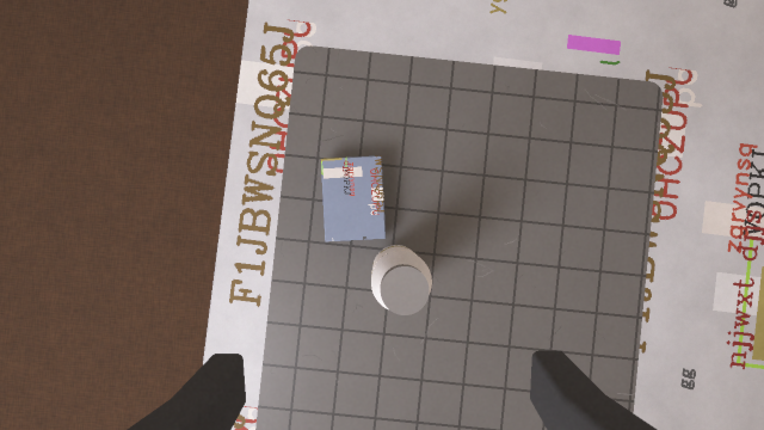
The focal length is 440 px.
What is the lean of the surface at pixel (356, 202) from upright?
90 degrees
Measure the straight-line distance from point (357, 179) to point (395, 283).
12.8 cm
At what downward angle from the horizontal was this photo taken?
89 degrees
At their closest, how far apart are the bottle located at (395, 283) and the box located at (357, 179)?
0.8 cm
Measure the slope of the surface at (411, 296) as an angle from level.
0 degrees
